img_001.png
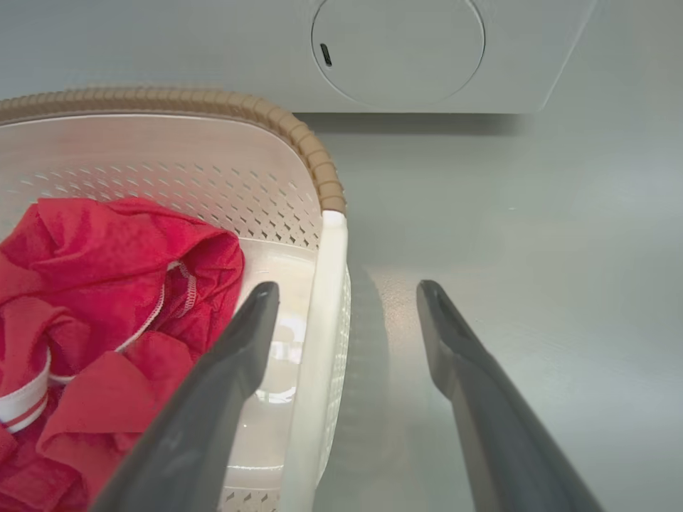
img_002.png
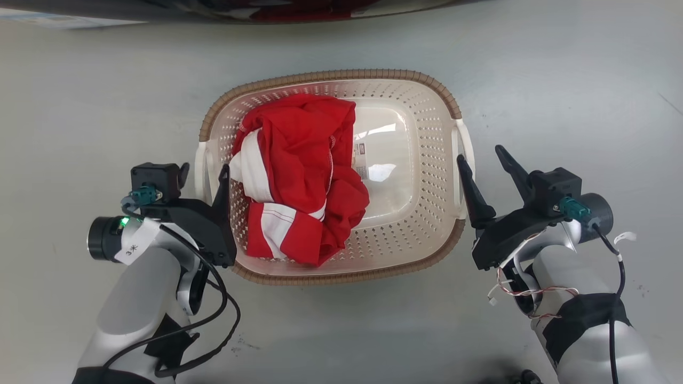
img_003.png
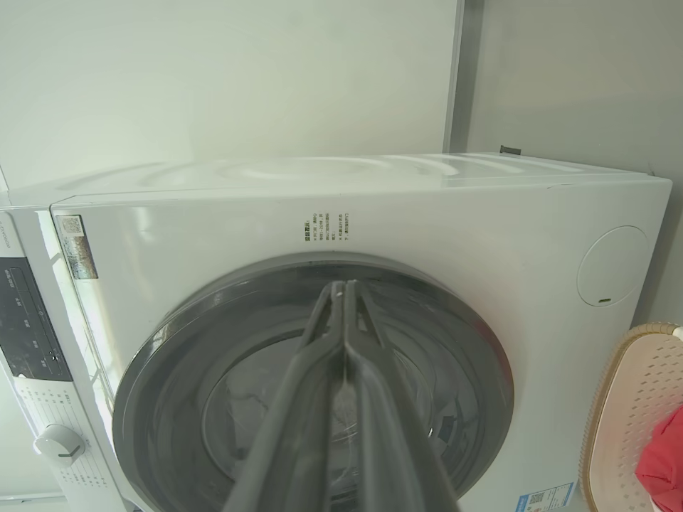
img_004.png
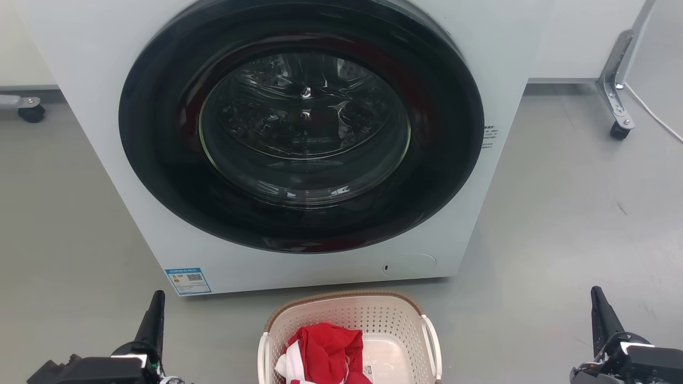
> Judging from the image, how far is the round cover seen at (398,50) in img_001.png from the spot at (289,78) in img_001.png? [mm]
90 mm
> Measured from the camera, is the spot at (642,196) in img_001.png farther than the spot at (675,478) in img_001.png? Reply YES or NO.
YES
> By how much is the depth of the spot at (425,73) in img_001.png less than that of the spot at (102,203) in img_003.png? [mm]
94 mm
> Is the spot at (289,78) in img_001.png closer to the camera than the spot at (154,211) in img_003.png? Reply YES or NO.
YES
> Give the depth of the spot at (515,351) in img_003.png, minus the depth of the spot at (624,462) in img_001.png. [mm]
258 mm
